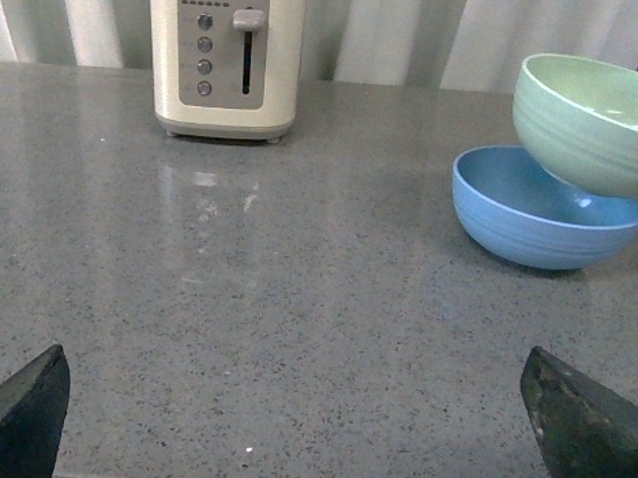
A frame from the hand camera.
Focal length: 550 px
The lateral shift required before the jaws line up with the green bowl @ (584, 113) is 19.9 centimetres right.
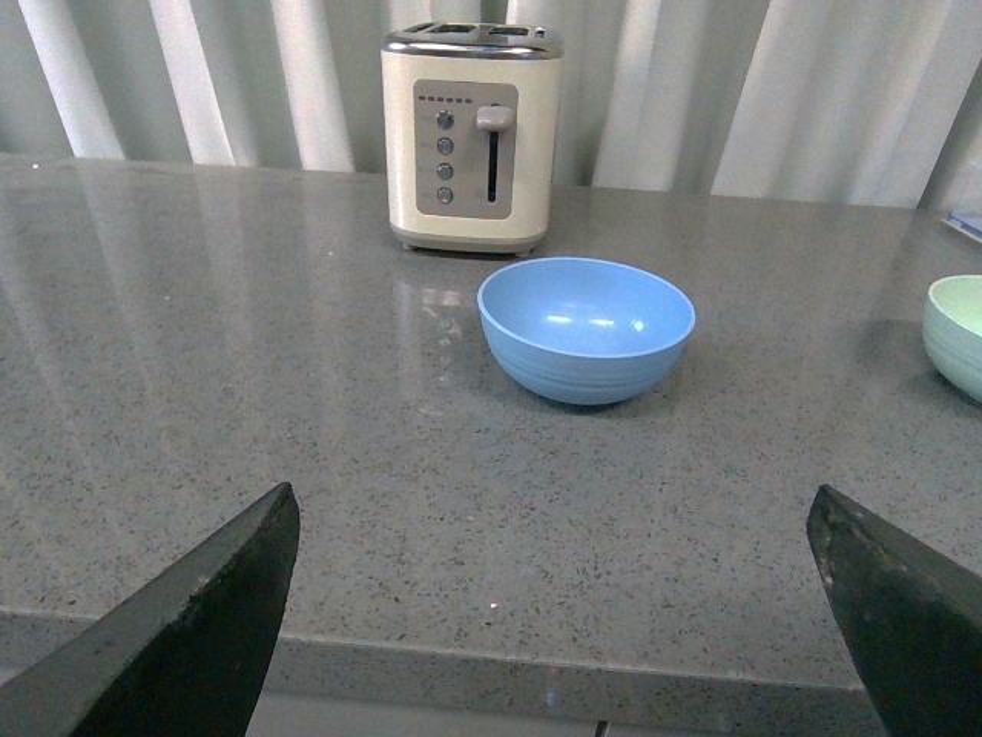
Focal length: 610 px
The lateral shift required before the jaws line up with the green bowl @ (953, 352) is 28.7 centimetres right.
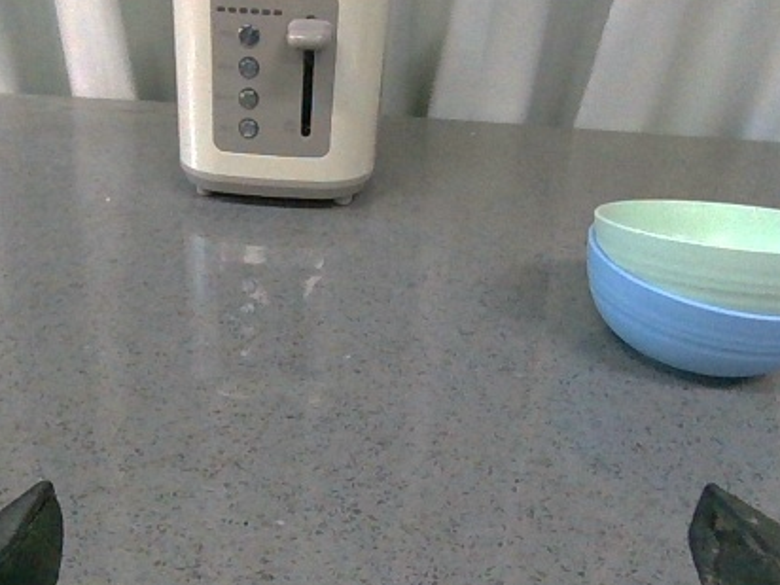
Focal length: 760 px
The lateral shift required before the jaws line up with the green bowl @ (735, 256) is 18.7 centimetres right.
